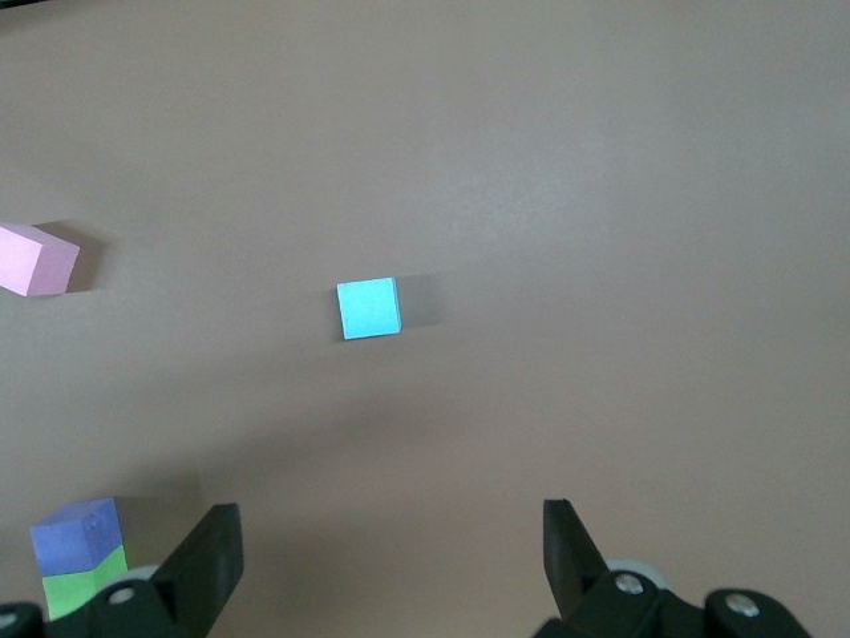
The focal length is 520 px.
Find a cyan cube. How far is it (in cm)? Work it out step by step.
Pixel: (369, 313)
Edge pixels: (340, 312), (398, 304)
Size in pixels = √((398 - 340)² + (312 - 304)²) = 59 px
Real size ≈ 6.2 cm
Depth = focal length × real size / size in pixels = 520 × 6.2 / 59 = 54.6 cm
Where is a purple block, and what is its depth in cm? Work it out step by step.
Pixel: (36, 259)
Edge pixels: (39, 230), (39, 294)
Size in pixels = 294 - 230 = 64 px
Real size ≈ 7.2 cm
Depth = focal length × real size / size in pixels = 520 × 7.2 / 64 = 58.5 cm
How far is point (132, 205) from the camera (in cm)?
59.5
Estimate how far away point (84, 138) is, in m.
0.588
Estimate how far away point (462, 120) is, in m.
0.581
